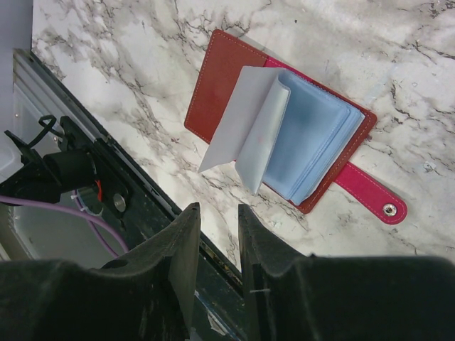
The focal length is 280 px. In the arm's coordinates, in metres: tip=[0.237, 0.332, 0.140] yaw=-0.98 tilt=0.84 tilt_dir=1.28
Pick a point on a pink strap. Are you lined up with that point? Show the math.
Pink strap: pixel (375, 197)
Where the gripper would land if lowered straight down: (301, 167)
Error right in the image ≈ 0.059 m
Error up in the image ≈ -0.017 m
Image right, in the arm's axes = (cos(yaw), sin(yaw)) = (cos(-0.98), sin(-0.98)) = (0.557, -0.830)
Image up, in the arm's axes = (-sin(yaw), cos(yaw)) = (0.830, 0.557)
Move = error right · image right + error up · image up = 0.059 · (0.557, -0.830) + (-0.017) · (0.830, 0.557) = (0.019, -0.058) m
Goal = tip + move = (0.237, 0.332) + (0.019, -0.058) = (0.256, 0.274) m
Distance to move = √(0.019² + (-0.058)²) = 0.061 m
Lined up (within 0.02 m)? 0.061 ≥ 0.02, so no
